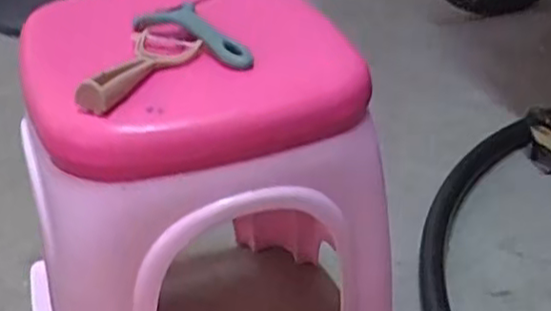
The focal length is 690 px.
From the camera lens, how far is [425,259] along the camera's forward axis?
995 millimetres

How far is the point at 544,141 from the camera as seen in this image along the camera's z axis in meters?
1.163

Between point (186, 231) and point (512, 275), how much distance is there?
617 millimetres

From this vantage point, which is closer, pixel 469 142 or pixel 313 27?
pixel 313 27

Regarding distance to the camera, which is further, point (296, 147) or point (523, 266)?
point (523, 266)

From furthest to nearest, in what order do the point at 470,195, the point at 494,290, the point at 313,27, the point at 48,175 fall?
the point at 470,195
the point at 494,290
the point at 313,27
the point at 48,175

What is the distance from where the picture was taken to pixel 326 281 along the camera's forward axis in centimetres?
100.7

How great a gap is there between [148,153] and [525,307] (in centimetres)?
64.7

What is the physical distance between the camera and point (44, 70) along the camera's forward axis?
23.22 inches

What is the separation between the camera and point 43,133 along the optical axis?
56.2cm

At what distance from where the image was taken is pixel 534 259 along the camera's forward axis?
1028mm

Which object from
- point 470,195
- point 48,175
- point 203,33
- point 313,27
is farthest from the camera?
point 470,195

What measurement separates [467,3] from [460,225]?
597mm

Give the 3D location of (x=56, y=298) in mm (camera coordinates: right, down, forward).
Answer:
(-201, 131, 644)

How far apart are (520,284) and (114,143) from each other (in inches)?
26.98

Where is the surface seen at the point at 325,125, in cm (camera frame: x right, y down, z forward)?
(4.3, -2.6, 59.0)

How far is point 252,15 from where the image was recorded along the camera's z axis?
30.43 inches

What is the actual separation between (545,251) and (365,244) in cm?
47.4

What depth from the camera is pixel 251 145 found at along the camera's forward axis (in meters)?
0.574

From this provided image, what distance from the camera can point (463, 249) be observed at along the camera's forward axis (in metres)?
1.023

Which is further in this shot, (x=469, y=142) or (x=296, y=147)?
(x=469, y=142)

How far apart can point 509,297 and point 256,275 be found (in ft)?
1.177

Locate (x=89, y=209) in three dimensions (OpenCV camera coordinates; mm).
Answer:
(-150, 43, 563)
